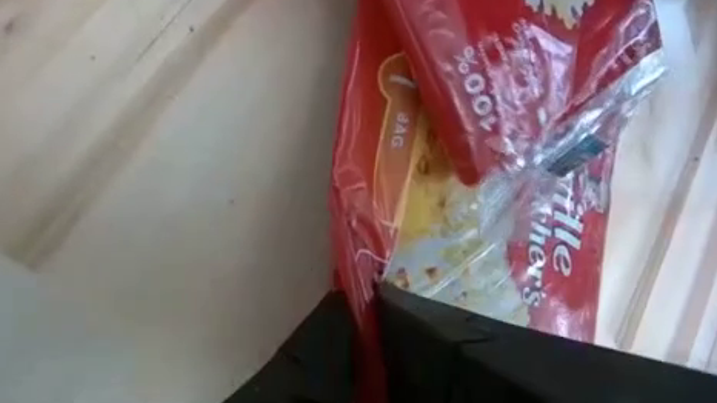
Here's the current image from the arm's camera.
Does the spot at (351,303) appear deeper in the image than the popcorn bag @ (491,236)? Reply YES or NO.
NO
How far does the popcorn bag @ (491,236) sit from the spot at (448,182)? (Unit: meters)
0.021
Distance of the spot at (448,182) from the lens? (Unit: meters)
0.125
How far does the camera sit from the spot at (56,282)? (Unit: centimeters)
8.3
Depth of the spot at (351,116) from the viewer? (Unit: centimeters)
11.1
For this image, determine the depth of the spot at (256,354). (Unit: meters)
0.114
